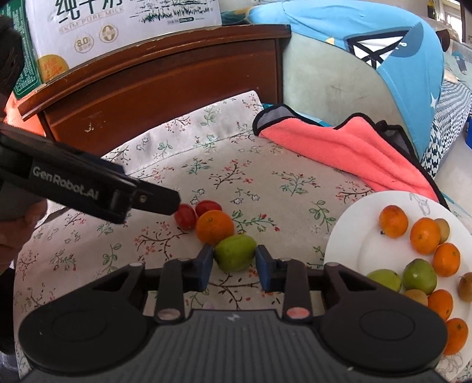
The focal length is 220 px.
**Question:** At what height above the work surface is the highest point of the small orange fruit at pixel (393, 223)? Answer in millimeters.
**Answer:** Its top is 30 millimetres up.

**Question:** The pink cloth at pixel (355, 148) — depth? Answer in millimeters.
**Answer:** It's 240 millimetres away.

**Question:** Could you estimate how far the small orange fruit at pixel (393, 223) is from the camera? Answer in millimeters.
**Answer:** The camera is 155 millimetres from the small orange fruit at pixel (393, 223).

